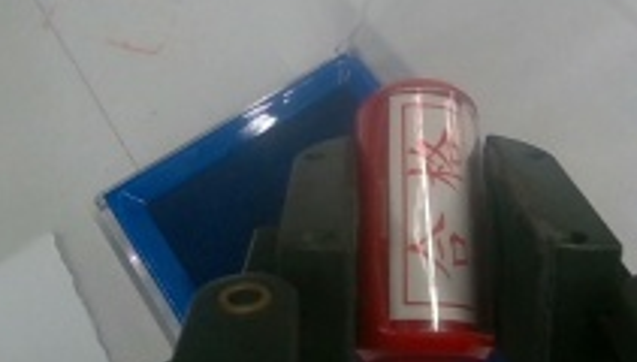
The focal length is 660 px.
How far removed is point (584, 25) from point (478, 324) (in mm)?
165

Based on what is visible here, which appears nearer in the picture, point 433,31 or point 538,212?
point 538,212

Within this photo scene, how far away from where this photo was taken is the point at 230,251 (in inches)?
6.80

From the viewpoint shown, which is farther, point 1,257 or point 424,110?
point 1,257

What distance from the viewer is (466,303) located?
0.085 meters

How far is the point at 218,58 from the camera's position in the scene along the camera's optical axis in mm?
217

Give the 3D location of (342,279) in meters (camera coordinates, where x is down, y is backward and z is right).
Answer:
(0.011, -0.077, 0.003)

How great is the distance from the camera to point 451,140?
0.308ft

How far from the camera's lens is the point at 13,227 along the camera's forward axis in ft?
0.639

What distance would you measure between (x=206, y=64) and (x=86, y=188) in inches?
2.13

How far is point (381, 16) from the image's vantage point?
0.221 m

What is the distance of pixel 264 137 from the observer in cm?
18.6

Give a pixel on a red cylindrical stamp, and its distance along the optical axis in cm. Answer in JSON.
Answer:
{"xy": [418, 233], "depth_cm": 8.8}

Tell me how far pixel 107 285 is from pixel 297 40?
0.097 meters

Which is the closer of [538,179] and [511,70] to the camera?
[538,179]

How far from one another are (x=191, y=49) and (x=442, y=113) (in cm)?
14.1

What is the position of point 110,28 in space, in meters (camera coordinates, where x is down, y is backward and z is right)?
(-0.051, -0.223, -0.070)

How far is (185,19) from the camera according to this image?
22.4 centimetres
